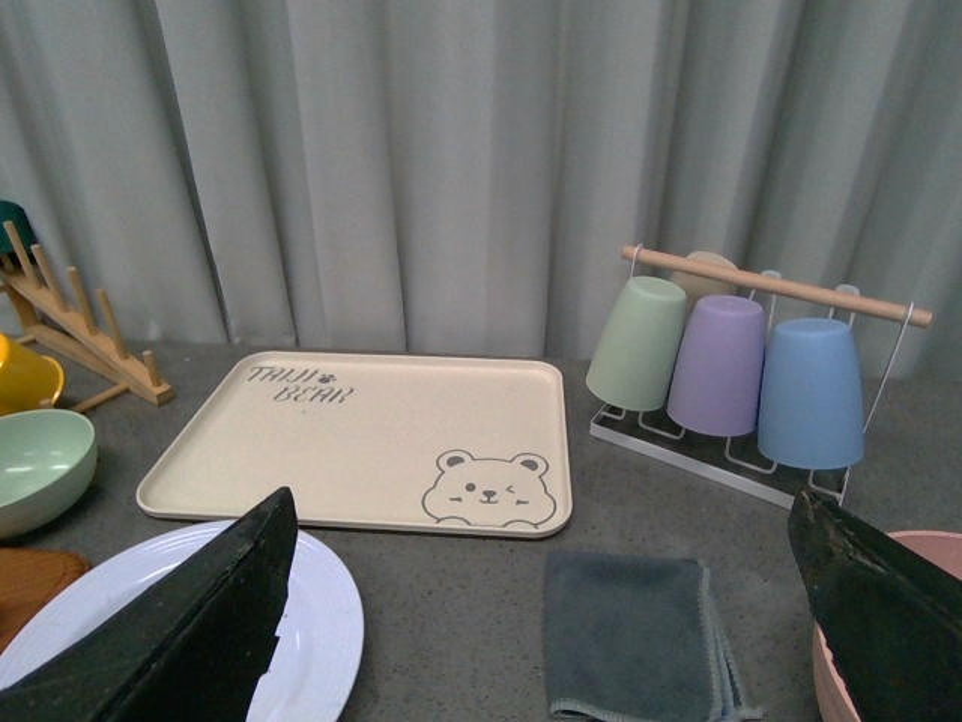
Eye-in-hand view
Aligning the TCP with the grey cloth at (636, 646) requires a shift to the right.
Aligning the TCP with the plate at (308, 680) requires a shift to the left.
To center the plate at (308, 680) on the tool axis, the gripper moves 11.3 cm left and 27.2 cm down.
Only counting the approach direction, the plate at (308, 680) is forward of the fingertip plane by 14.0 cm.
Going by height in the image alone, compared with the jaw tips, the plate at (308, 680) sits lower.
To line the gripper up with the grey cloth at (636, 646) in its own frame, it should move 9.4 cm right and 28.6 cm down.
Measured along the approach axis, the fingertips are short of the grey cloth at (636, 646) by 17.4 cm.
